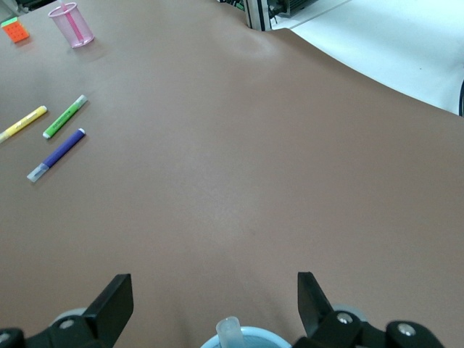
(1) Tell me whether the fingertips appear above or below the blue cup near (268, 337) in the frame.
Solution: above
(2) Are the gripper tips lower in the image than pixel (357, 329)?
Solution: no
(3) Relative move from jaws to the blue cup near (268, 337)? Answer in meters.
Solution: right by 0.034, down by 0.050, forward by 0.015
